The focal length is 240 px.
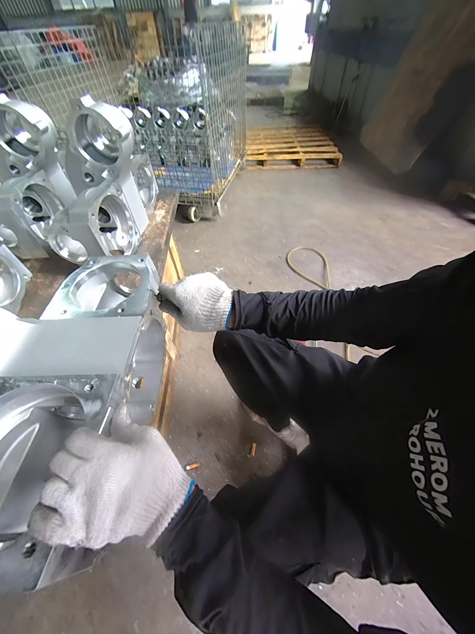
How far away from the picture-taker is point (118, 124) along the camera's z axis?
0.60 meters

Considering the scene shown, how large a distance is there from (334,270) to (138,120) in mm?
2152

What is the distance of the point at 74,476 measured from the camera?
22.1 cm

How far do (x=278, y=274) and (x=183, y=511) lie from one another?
4.020 feet

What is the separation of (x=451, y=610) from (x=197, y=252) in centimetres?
154.5

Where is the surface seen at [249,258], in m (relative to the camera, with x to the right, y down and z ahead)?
(0.070, -0.348, 1.415)

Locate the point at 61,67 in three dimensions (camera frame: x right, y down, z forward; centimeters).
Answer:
(-122.5, -173.7, 165.6)

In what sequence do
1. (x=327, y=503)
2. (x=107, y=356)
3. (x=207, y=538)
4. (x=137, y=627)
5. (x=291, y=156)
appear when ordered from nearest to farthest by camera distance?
(x=207, y=538) → (x=107, y=356) → (x=327, y=503) → (x=137, y=627) → (x=291, y=156)

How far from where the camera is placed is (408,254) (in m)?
1.34

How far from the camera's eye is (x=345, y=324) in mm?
365

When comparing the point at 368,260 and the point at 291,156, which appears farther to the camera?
the point at 291,156

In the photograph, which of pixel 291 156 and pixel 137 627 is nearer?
pixel 137 627

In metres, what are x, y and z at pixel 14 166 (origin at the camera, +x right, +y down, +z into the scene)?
(-0.640, -0.431, 0.682)

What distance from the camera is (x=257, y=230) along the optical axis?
1665 mm

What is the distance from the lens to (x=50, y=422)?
0.37 metres

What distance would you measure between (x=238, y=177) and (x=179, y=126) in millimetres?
626

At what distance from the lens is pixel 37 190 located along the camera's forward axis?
71.0cm

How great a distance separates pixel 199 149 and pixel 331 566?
176.1 cm

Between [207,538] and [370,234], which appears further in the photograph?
[370,234]

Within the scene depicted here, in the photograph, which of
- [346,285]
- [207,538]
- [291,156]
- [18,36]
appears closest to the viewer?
[207,538]

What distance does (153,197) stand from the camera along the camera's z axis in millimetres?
875

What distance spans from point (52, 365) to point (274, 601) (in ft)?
1.20

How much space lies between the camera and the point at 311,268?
52.98 inches
